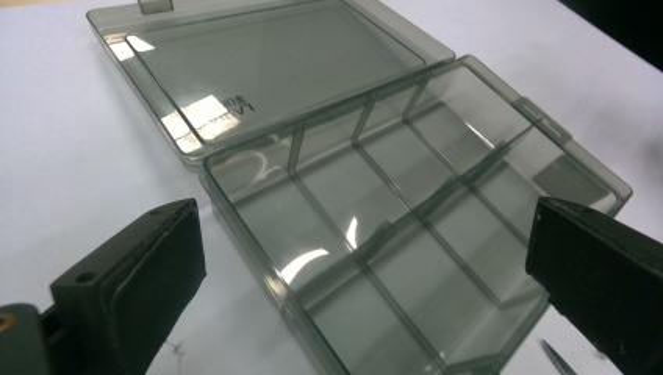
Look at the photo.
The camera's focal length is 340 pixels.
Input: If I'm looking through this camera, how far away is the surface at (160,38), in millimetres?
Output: About 223 millimetres.
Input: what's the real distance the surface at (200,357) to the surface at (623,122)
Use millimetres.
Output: approx 394 millimetres
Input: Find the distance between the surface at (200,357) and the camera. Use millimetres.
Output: The surface at (200,357) sits about 135 millimetres away.
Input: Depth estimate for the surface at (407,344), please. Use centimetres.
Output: Roughly 15.7 centimetres from the viewpoint.
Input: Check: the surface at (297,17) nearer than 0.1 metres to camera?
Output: no
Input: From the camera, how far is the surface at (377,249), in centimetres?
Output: It's roughly 17.8 centimetres from the lens.
